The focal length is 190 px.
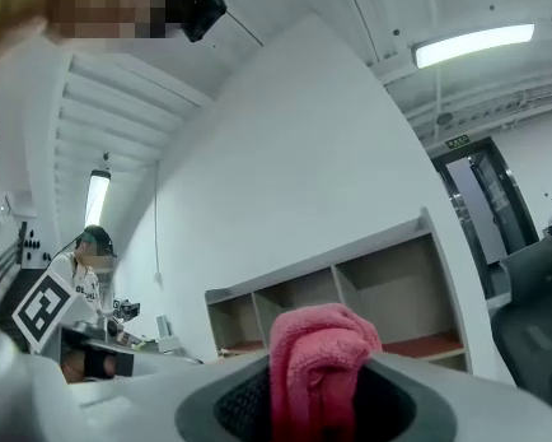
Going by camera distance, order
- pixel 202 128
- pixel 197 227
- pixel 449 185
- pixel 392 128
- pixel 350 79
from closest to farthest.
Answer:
pixel 392 128
pixel 350 79
pixel 197 227
pixel 202 128
pixel 449 185

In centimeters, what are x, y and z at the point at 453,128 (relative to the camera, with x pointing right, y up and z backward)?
(259.0, 157.1, -209.2)

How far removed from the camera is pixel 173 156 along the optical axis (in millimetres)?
1745

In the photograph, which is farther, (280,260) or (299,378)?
(280,260)

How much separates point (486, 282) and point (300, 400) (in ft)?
13.528

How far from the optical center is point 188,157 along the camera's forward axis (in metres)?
1.494

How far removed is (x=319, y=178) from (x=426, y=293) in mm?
523

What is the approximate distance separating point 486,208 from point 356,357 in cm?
426.6

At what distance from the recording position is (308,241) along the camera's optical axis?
0.679 meters

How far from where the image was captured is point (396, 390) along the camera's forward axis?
46 mm

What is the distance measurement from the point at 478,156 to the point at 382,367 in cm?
443.6

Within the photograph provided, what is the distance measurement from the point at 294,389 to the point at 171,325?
1701 mm

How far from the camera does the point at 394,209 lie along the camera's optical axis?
50.6 cm

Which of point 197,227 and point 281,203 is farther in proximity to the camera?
point 197,227

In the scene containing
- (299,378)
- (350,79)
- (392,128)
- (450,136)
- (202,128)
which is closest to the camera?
(299,378)

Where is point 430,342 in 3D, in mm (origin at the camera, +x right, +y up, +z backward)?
(383, -301, -325)

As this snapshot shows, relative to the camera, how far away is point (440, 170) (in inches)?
106.77

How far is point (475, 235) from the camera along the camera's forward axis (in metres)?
2.249

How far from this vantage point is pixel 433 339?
1.088 feet

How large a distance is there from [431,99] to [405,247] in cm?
238.7

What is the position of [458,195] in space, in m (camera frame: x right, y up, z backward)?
(3.214, 0.597, -2.534)

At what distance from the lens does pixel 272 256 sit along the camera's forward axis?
0.772m

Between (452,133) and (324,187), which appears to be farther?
(452,133)
